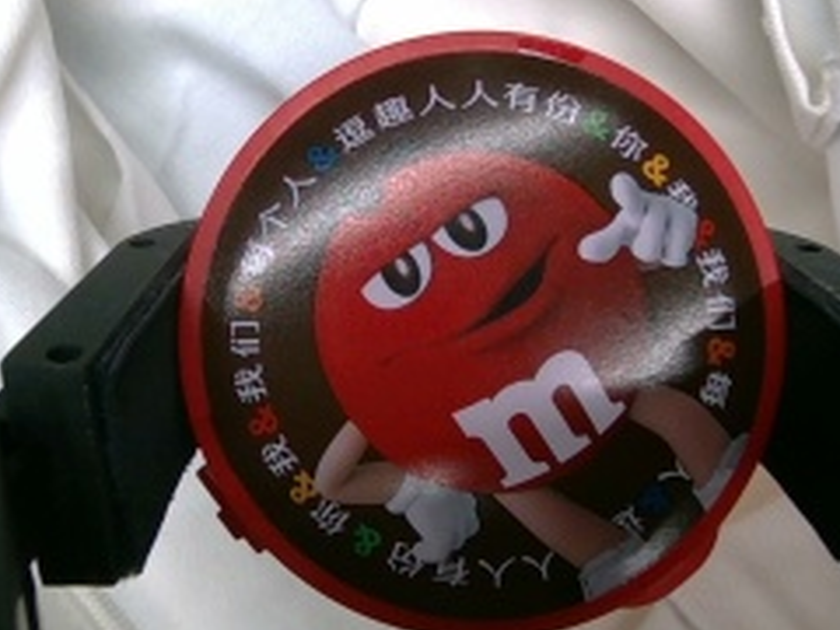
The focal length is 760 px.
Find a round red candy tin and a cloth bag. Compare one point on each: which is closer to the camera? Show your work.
Round red candy tin: pixel (481, 320), depth ~ 8.1 cm
Cloth bag: pixel (5, 36), depth ~ 16.5 cm
Comparison: 8.1 < 16.5
Answer: round red candy tin
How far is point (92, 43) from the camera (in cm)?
21.0
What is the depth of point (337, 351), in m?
0.081
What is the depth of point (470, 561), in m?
0.081
